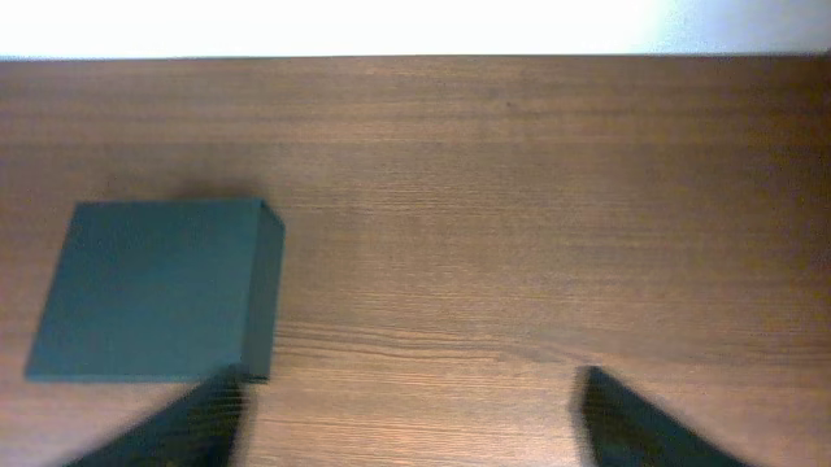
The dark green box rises 0.083 m from the tabletop.
